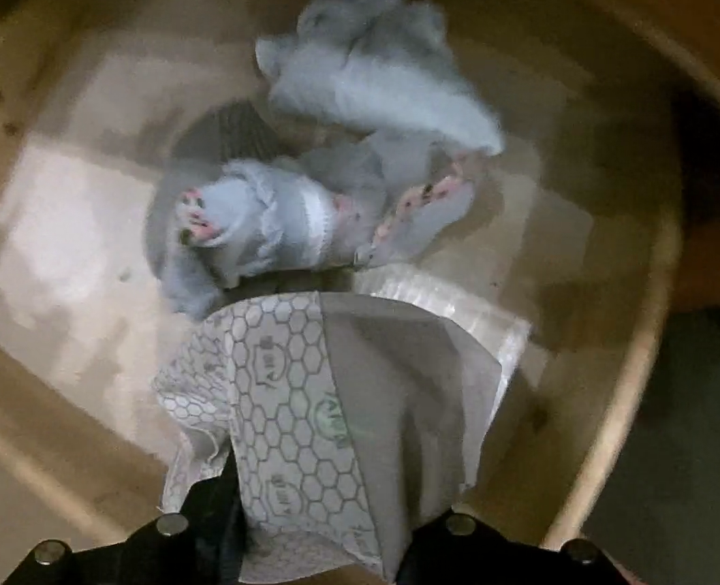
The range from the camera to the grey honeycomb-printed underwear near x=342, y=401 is 7.9 centimetres.
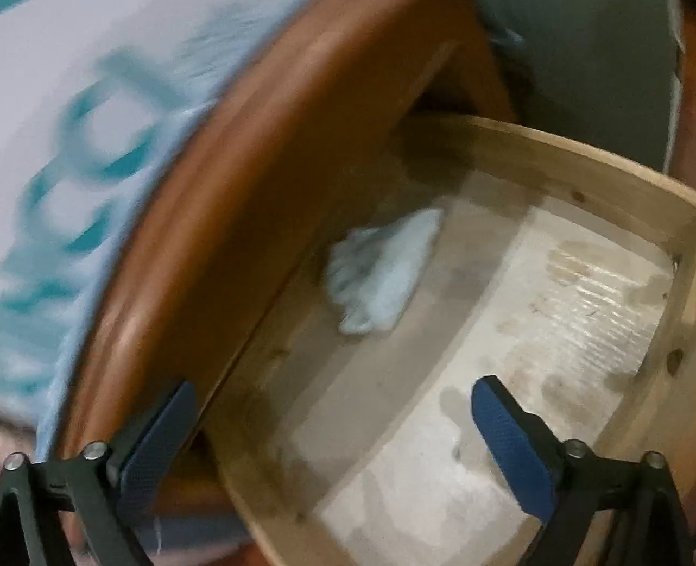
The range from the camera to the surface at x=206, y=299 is 11.5 centimetres.
